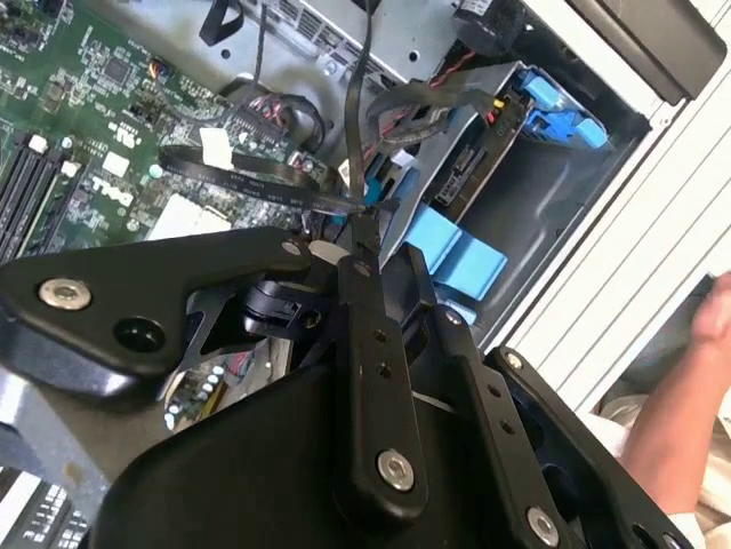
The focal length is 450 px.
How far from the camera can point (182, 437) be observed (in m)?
0.06

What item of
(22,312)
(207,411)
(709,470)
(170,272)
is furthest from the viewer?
(709,470)

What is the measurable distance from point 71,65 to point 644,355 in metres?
0.83

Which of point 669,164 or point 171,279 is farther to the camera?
point 669,164

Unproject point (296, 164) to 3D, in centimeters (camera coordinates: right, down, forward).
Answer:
(-4.8, -7.7, 31.5)

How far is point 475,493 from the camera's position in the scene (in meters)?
0.07

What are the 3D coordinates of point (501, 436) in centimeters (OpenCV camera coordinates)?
(2.4, 2.9, 8.0)

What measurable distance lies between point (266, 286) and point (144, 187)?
9.70 inches

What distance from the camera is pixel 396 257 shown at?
15.0cm

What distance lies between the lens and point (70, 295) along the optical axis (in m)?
0.07

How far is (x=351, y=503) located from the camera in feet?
0.20

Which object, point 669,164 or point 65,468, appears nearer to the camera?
point 65,468

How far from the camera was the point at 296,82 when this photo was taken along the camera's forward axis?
31.0 cm

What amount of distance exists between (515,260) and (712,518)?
57.4cm

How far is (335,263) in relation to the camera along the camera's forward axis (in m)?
0.12

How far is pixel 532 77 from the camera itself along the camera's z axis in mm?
192

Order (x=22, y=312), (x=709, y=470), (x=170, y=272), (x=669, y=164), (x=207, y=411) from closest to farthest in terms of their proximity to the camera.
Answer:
(x=22, y=312) < (x=170, y=272) < (x=207, y=411) < (x=669, y=164) < (x=709, y=470)

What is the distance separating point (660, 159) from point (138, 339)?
0.46m

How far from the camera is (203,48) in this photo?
0.957 feet

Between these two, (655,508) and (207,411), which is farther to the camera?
(207,411)

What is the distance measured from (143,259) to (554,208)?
0.21 m

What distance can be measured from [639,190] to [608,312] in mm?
122

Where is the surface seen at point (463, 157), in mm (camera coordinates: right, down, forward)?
(46, -54, 209)
